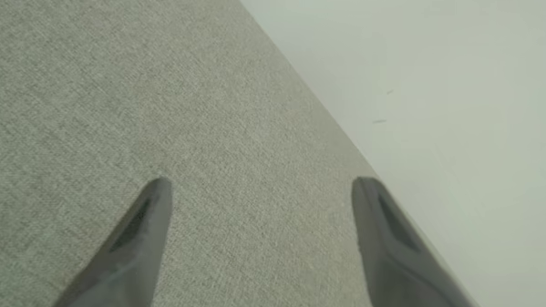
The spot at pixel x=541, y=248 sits 0.751 meters from the camera.
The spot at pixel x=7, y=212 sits 0.152 meters from the camera.
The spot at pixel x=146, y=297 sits 0.085 meters from the camera.
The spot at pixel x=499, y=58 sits 0.599 meters from the camera.
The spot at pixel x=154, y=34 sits 0.265 meters from the camera.
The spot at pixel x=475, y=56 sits 0.601 meters from the camera.
